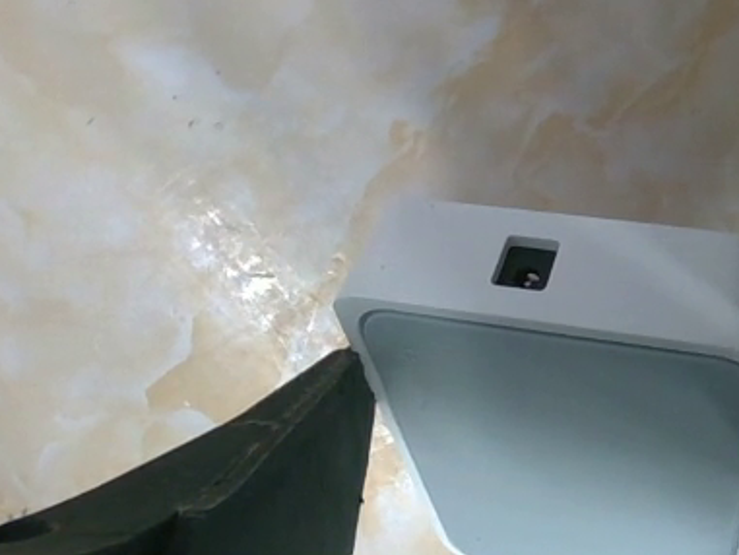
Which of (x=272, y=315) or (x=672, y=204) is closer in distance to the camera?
(x=672, y=204)

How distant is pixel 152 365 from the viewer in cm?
23.5

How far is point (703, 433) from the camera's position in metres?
0.12

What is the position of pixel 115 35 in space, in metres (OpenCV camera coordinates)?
(-0.055, -0.055, 0.206)

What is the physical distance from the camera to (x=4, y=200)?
223 millimetres

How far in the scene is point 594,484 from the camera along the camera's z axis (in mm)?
140

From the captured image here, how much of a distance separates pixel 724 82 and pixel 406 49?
7.7 centimetres

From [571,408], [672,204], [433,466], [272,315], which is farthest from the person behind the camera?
[272,315]

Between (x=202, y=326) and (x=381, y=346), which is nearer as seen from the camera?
(x=381, y=346)

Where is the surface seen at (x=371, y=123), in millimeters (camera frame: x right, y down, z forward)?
(1, -37, 205)

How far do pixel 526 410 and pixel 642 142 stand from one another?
0.10 meters

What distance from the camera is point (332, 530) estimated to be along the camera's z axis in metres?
0.13

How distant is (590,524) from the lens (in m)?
0.15

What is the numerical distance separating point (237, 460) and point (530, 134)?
125 mm

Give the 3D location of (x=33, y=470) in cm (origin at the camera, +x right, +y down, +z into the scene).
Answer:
(-8.7, 5.2, 25.0)

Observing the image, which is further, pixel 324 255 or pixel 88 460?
pixel 88 460

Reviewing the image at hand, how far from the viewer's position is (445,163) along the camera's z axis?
20.6 centimetres

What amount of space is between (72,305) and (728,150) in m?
0.17

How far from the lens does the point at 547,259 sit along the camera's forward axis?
0.415ft

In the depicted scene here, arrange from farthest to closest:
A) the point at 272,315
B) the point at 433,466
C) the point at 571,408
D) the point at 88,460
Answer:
the point at 88,460
the point at 272,315
the point at 433,466
the point at 571,408

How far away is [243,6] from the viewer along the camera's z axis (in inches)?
7.85

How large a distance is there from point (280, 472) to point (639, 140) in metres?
0.13

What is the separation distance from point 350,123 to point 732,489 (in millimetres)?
123
